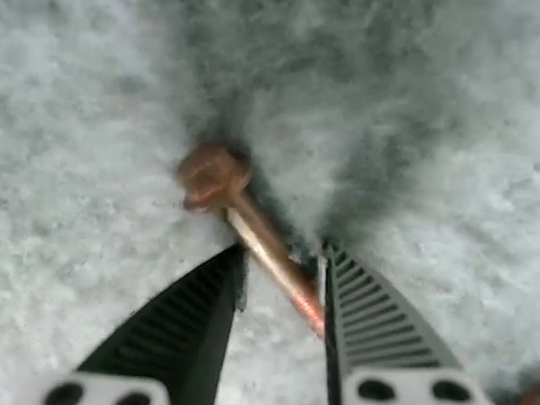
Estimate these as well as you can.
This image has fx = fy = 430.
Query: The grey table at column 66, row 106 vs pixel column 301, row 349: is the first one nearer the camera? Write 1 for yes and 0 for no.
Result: 1
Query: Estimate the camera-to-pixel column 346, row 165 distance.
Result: 4.2 inches
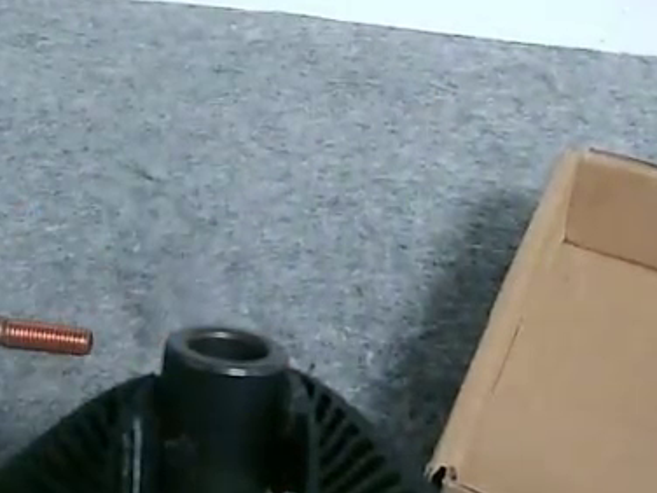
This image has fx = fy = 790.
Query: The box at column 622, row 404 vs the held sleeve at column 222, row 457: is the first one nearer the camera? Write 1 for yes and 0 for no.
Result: 0
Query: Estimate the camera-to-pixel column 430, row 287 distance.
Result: 11.6 inches
